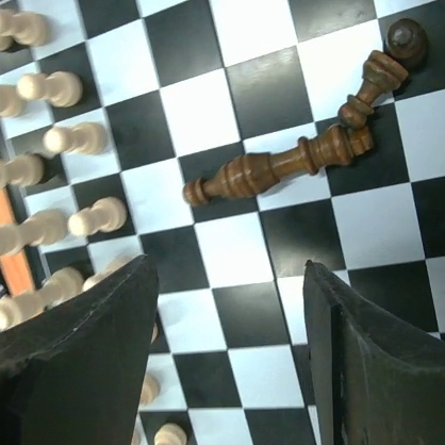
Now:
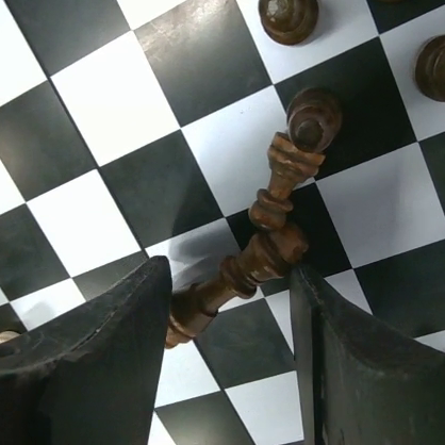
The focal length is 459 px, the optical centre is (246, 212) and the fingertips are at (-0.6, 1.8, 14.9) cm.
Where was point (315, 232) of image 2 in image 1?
[386, 143]
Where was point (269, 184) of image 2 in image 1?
[359, 90]
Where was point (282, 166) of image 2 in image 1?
[374, 73]
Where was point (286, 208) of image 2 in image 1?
[369, 110]
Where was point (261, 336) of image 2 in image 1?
[320, 232]
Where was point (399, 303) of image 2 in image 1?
[443, 220]
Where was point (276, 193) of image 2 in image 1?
[363, 96]
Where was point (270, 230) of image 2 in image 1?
[351, 126]
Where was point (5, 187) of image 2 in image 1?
[148, 75]
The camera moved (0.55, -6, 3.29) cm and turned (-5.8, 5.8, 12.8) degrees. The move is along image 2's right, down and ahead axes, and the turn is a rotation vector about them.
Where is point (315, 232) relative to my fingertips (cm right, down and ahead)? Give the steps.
Match in image 1: (386, 143)
Lens distortion: small
Corrected for the turn = (386, 143) rotated by (5.8, -5.8, -12.8) degrees = (316, 73)
Parallax in y = 73 − 232 = -159 px
Pixels from centre = 73 − 212 = -139 px
Depth = (focal length × move down − pixels from centre × move ahead) / parallax = (459 × (-6) − (-139) × 3.29) / (-159) = (-2754 − (-457.31)) / (-159) = -2296.69 / (-159) = 14.4 cm
Right of the camera = (x − centre x) × depth / focal length = (315 − 246) × 14.4 / 459 = 2.2 cm
Down from the camera = (y − centre y) × depth / focal length = (232 − 212) × 14.4 / 459 = 0.6 cm
From the fingertips = (right, down, depth) − fingertips = (2.2, 0.6, 14.4) − (-0.6, 1.8, 14.9) = (2.8, -1.2, -0.5) cm
Between the fingers? maybe
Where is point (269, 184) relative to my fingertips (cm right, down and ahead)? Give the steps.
Match in image 1: (359, 90)
Lens distortion: small
Corrected for the turn = (359, 90) rotated by (5.8, -5.8, -12.8) degrees = (279, 24)
Parallax in y = 24 − 184 = -160 px
Pixels from centre = 24 − 212 = -188 px
Depth = (focal length × move down − pixels from centre × move ahead) / parallax = (459 × (-6) − (-188) × 3.29) / (-160) = (-2754 − (-618.52)) / (-160) = -2135.48 / (-160) = 13.3 cm
Right of the camera = (x − centre x) × depth / focal length = (269 − 246) × 13.3 / 459 = 0.7 cm
Down from the camera = (y − centre y) × depth / focal length = (184 − 212) × 13.3 / 459 = -0.8 cm
From the fingertips = (right, down, depth) − fingertips = (0.7, -0.8, 13.3) − (-0.6, 1.8, 14.9) = (1.3, -2.6, -1.6) cm
Between the fingers? no
